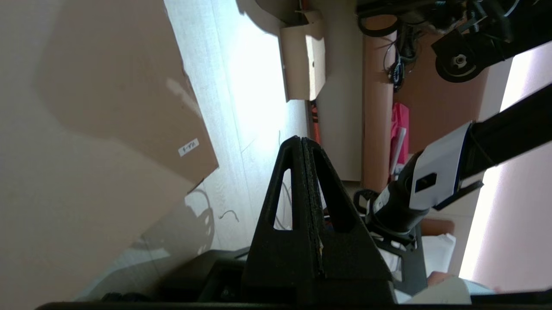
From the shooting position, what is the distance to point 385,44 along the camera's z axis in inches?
45.80

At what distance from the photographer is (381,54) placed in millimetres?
1187

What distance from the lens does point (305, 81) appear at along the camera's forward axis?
110.0 centimetres

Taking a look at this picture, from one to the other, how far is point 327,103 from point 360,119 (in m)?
0.184

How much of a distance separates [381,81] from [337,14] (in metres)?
0.343

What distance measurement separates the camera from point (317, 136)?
1.532 meters

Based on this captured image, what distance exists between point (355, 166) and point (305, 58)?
73.2 centimetres

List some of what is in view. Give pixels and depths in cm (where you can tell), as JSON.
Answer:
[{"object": "lid", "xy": [99, 86]}, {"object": "smaller cardboard box", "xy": [304, 60], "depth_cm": 105.5}]

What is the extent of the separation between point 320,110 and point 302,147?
4.510 feet

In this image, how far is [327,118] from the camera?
144.6cm

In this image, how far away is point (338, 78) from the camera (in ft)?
4.364

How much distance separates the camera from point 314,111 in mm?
1457

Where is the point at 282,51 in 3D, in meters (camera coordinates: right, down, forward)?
(0.026, -0.407, 1.061)

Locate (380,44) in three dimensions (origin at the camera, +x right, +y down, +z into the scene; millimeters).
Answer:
(435, -475, 1168)

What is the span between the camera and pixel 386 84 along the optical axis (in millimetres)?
1255
